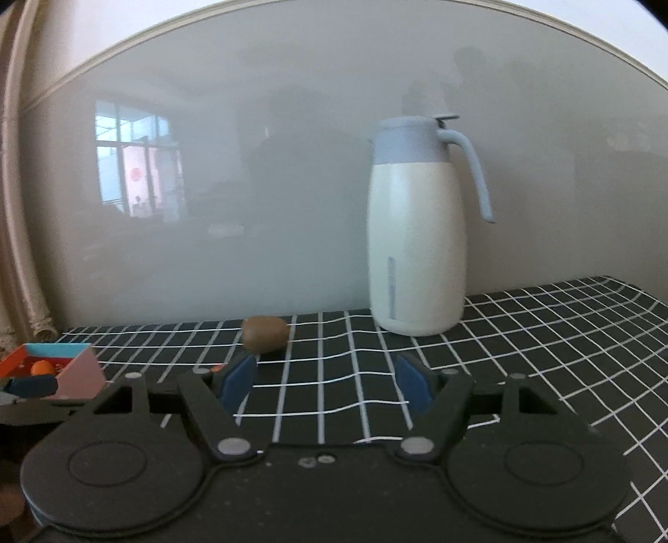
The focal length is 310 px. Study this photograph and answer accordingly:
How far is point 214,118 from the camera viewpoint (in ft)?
1.36

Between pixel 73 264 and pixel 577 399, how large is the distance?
2.702 ft

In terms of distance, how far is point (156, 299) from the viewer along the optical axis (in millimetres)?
500

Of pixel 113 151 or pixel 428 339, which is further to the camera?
pixel 113 151

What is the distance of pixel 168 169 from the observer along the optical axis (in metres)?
0.44

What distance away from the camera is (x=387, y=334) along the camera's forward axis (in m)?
0.39

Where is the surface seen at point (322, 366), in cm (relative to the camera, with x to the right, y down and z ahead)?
(-0.7, 9.0, 34.0)

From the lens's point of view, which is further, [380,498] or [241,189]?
[241,189]

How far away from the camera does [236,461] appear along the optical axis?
0.169 feet

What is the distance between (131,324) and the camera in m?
0.52

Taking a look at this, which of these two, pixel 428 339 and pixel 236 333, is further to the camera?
pixel 236 333

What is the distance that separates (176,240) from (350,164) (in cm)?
30.3

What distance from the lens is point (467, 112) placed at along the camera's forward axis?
40.4cm

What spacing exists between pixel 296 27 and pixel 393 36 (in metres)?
0.15

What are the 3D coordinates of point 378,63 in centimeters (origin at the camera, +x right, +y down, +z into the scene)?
(7.6, -33.9, 38.6)

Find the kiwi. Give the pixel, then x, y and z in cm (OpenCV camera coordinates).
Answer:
(266,332), at (-7.2, 5.6, 35.9)

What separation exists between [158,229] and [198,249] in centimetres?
8.5

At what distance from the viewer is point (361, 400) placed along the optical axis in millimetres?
271
